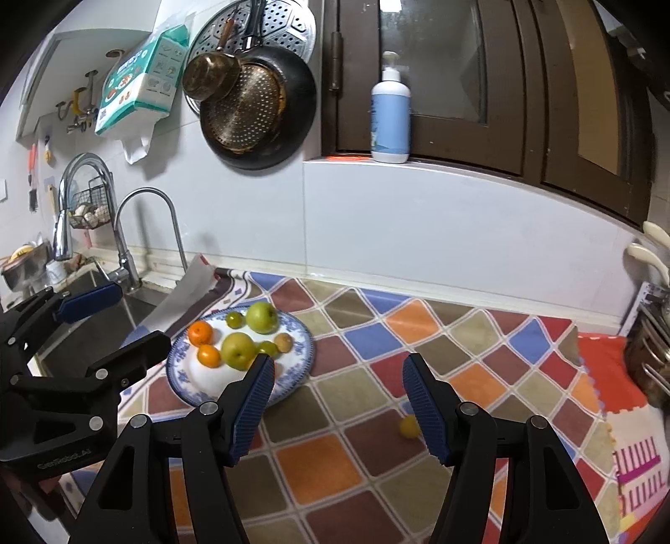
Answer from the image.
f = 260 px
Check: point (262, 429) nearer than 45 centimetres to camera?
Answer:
Yes
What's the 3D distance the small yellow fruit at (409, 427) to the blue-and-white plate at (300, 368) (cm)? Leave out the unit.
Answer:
15.4
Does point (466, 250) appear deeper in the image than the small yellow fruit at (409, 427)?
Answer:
Yes
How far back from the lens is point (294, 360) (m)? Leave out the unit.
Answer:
0.332
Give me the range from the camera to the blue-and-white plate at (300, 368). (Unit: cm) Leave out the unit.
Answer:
31.6
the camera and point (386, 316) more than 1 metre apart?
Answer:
No
